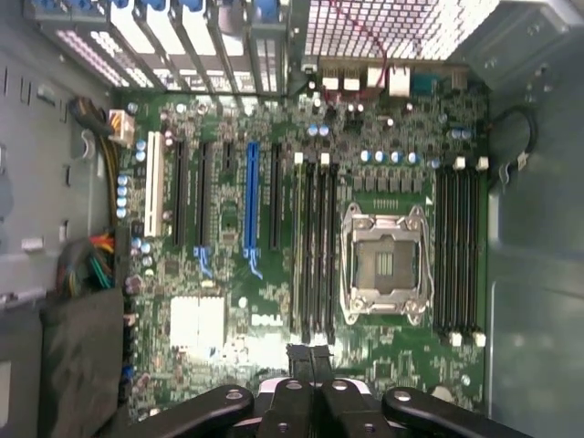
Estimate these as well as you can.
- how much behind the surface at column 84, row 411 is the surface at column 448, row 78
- Something like 0.069 metres.
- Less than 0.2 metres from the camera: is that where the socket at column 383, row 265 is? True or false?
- False.
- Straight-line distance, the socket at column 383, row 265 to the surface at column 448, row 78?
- They're about 0.169 metres apart.
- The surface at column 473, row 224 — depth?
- Estimated at 0.315 metres.
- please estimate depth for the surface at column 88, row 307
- Depth: 0.235 metres.
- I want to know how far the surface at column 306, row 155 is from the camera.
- That's 0.312 metres.
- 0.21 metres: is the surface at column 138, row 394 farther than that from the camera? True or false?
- True.
